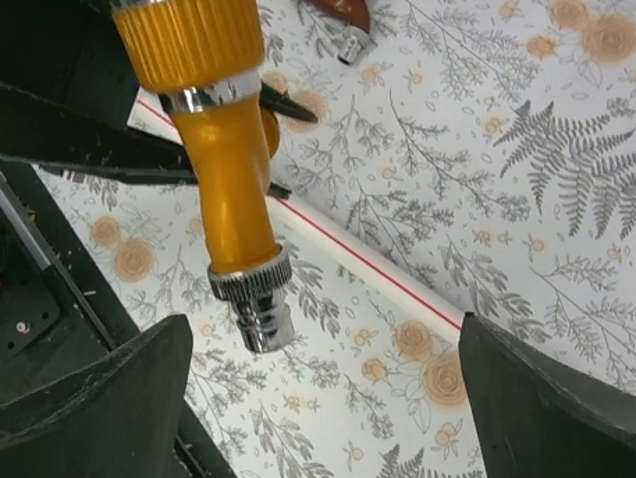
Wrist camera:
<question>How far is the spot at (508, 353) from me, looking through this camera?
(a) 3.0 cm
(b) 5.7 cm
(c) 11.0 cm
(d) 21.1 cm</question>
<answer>c</answer>
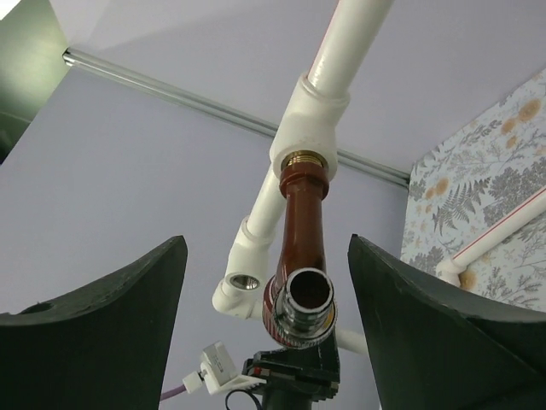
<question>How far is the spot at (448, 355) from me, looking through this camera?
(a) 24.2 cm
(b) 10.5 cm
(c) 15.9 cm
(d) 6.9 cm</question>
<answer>d</answer>
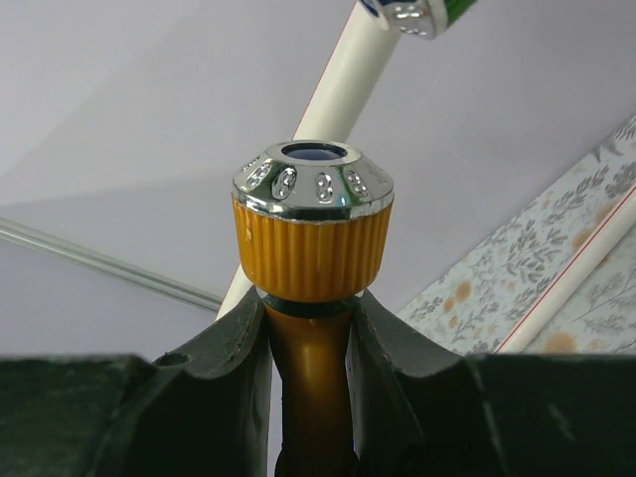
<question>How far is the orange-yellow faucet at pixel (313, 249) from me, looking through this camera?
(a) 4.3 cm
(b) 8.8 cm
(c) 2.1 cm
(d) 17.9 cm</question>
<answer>b</answer>
